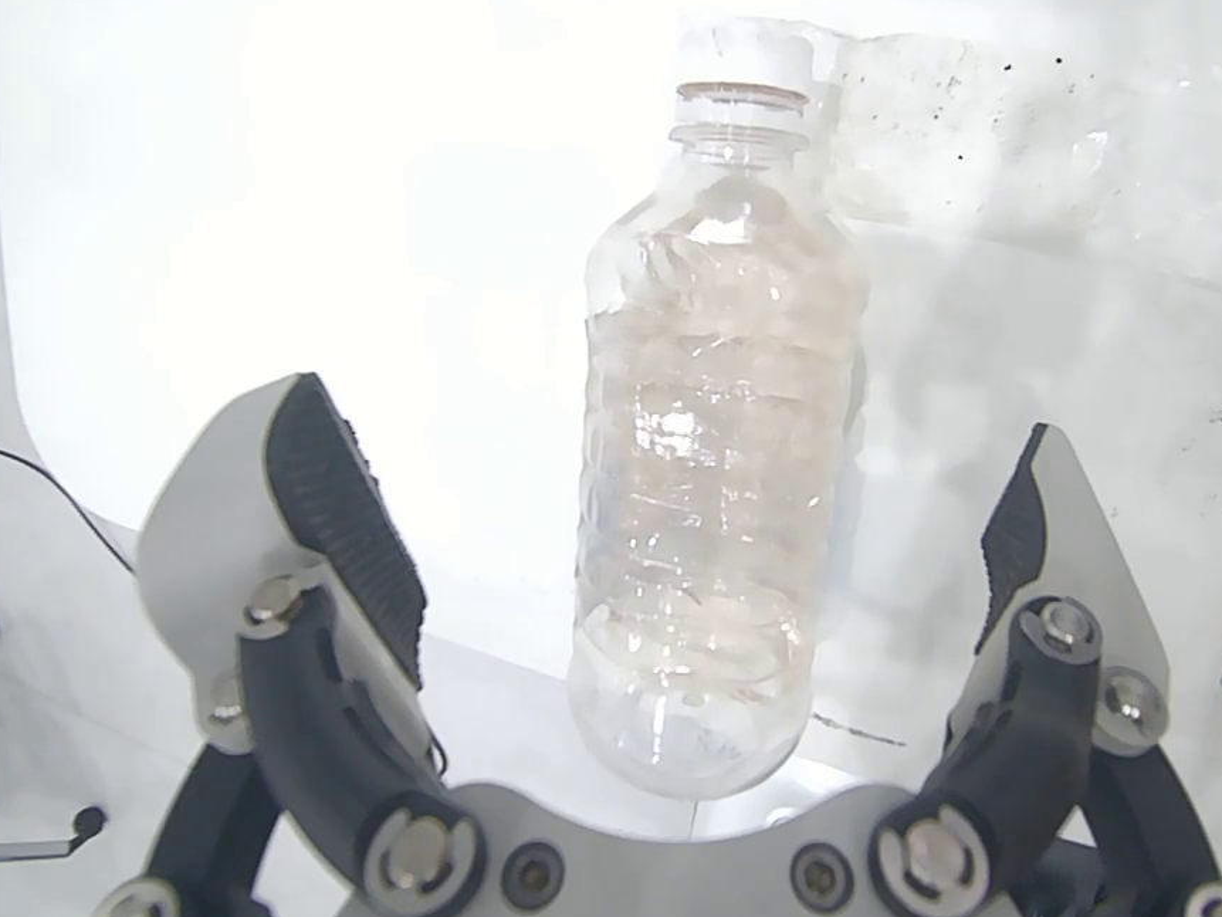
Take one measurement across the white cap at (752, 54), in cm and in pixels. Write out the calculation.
True size: about 2.8 cm
Endpoints: (680, 48), (812, 60)
Size in pixels = sqrt((812 - 680)^2 + (60 - 48)^2) = 133 px
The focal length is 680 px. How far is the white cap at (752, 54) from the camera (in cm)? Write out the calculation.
Distance from the camera = focal length * true size / size in pixels = 680 * 2.8 / 133 = 14.3 cm
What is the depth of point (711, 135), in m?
0.15
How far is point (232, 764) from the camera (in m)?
0.08
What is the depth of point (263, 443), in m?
0.10
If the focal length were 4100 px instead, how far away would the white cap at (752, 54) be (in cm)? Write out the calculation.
Distance from the camera = focal length * true size / size in pixels = 4100 * 2.8 / 133 = 86.3 cm
